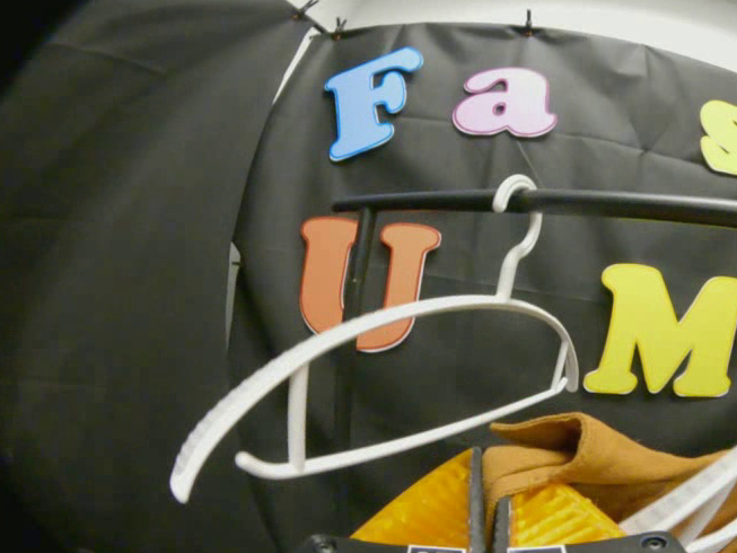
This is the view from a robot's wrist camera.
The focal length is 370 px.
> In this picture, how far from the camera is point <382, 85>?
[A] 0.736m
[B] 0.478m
[A]
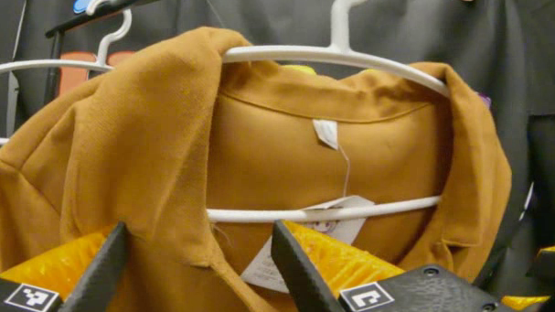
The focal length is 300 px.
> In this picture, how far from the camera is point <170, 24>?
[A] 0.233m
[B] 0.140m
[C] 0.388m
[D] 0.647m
[D]
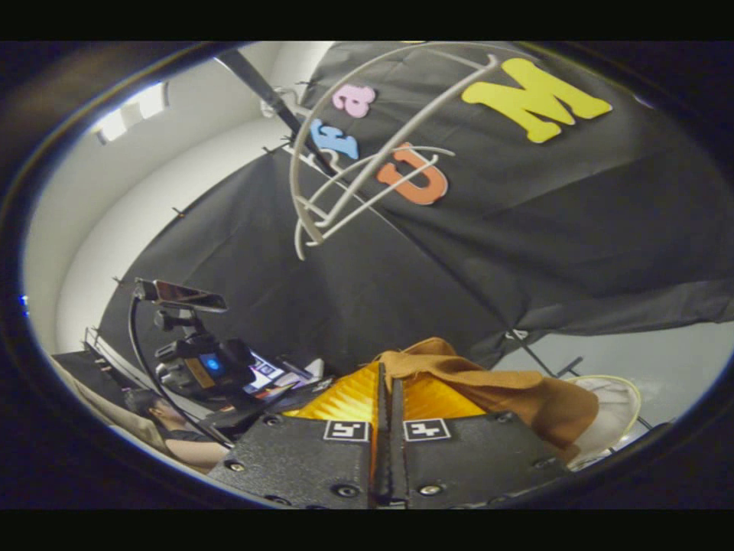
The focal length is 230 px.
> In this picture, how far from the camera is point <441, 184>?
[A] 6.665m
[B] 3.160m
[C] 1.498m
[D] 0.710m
[D]
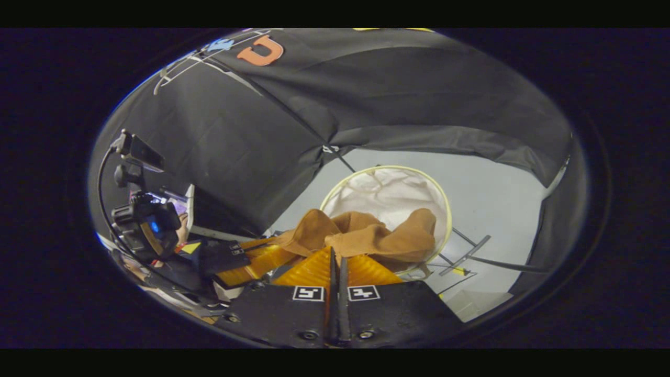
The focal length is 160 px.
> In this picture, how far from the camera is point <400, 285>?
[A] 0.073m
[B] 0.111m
[A]
